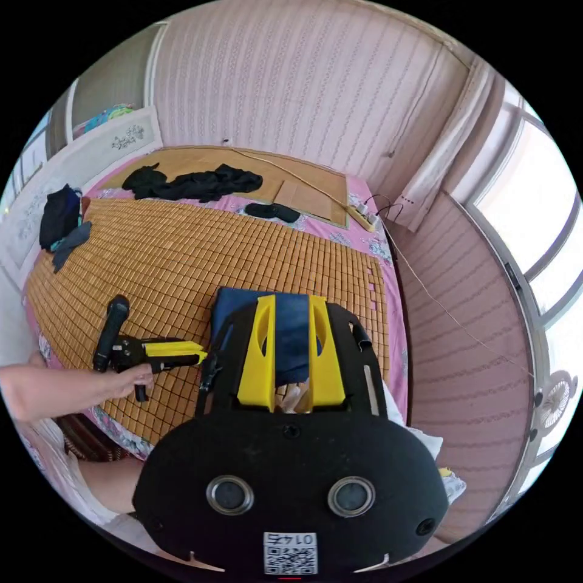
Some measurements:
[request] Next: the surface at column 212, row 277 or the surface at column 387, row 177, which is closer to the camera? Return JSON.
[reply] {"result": "surface at column 212, row 277"}
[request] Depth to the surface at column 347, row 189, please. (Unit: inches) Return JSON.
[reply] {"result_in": 42.7}
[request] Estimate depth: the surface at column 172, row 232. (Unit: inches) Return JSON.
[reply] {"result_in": 21.5}
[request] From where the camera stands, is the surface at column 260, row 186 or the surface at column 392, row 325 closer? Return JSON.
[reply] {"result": "surface at column 392, row 325"}
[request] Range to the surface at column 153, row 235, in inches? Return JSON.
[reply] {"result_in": 20.5}
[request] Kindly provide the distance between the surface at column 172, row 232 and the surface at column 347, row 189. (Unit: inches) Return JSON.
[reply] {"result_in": 46.0}
